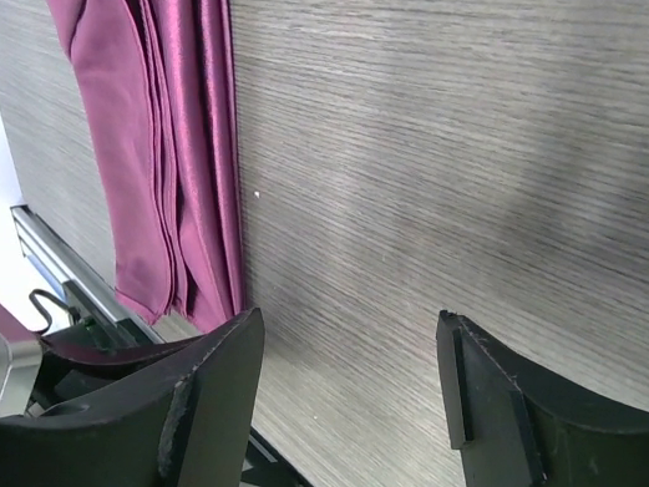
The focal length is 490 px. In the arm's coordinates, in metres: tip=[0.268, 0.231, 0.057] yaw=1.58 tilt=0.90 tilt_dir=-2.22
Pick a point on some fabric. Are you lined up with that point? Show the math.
Fabric: at (142, 29)
Where the gripper would land if it went straight down: (437, 282)
Gap right in the picture: about -0.180 m
Gap up in the picture: about 0.092 m
Picture right, in the arm's axes = (cos(yaw), sin(yaw)) = (cos(1.58), sin(1.58)) = (-0.009, 1.000)
Picture up, in the arm's axes = (-sin(yaw), cos(yaw)) = (-1.000, -0.009)
Move = gap right * picture right + gap up * picture up = -0.180 * (-0.009, 1.000) + 0.092 * (-1.000, -0.009) = (-0.090, -0.181) m
Goal = tip + move = (0.268, 0.231) + (-0.090, -0.181) = (0.178, 0.050) m
Length of the move = sqrt((-0.090)^2 + (-0.181)^2) = 0.202 m
Lined up (within 0.02 m)? 0.202 >= 0.02, so no
